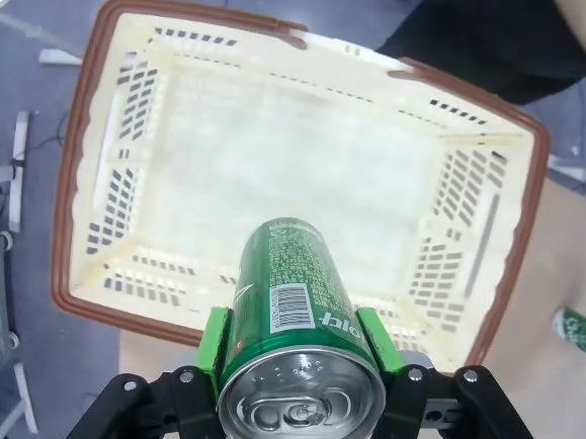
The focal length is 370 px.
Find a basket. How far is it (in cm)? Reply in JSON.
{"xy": [220, 120], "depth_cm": 43.3}
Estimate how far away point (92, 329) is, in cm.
141.0
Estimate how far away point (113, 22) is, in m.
0.23
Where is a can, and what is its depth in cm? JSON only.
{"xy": [301, 383], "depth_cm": 9.6}
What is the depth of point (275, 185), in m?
0.45
